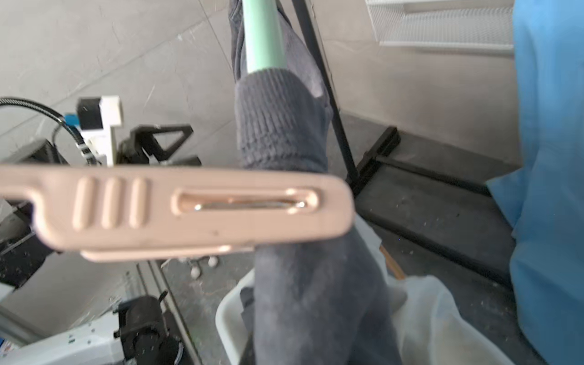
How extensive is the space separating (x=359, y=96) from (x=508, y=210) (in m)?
0.526

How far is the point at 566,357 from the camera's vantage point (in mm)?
405

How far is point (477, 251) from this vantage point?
0.550 meters

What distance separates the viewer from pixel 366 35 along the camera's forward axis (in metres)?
0.773

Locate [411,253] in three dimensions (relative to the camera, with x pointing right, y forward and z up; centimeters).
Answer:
(23.0, 59.2, -12.5)

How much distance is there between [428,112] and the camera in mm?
769

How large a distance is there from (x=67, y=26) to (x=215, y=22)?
314 millimetres

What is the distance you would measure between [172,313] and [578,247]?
73.7cm

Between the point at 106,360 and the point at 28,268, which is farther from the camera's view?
the point at 106,360

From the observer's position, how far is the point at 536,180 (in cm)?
47.4

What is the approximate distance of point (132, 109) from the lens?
0.715 meters

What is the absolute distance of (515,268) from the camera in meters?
0.463

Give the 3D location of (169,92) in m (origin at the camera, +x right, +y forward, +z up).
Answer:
(-0.306, 0.751, 0.213)

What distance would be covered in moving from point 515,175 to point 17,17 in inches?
38.02

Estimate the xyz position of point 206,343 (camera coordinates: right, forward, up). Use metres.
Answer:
(-0.167, 0.629, -0.290)

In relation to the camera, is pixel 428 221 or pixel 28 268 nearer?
pixel 28 268

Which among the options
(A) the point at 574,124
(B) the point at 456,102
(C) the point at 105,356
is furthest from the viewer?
(B) the point at 456,102

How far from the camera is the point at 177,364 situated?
61.3 cm

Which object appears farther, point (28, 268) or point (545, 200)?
point (545, 200)

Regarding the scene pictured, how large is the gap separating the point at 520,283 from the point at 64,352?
2.274 feet

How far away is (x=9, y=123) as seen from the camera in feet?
1.968

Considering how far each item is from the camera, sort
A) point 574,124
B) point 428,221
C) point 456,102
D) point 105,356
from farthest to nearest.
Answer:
point 456,102, point 428,221, point 105,356, point 574,124

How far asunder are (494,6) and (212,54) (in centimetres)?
62.8
